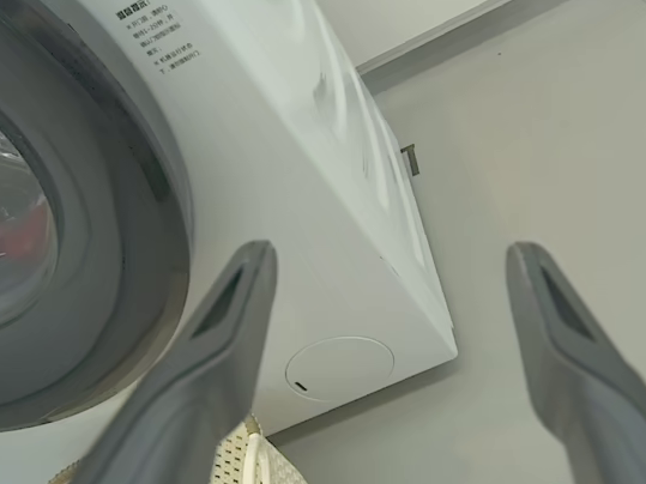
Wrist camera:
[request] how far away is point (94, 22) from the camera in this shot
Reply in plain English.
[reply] Maybe 12.9 inches.
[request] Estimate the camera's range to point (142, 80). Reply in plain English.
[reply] That's 13.7 inches.
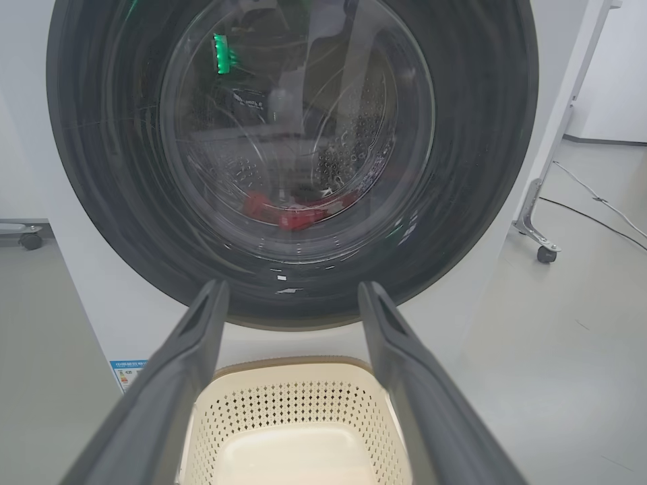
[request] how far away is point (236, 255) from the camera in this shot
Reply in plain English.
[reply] Maybe 15.2 inches.
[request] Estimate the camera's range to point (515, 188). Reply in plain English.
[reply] That's 16.1 inches.
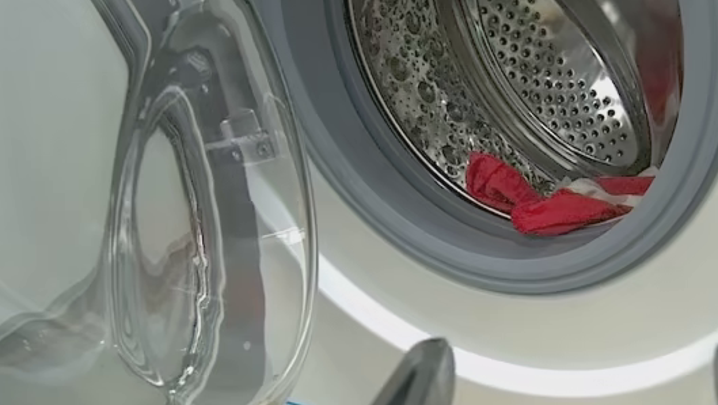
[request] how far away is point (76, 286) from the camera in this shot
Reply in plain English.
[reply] Maybe 9.9 inches.
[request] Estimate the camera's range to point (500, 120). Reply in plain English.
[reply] That's 30.3 inches.
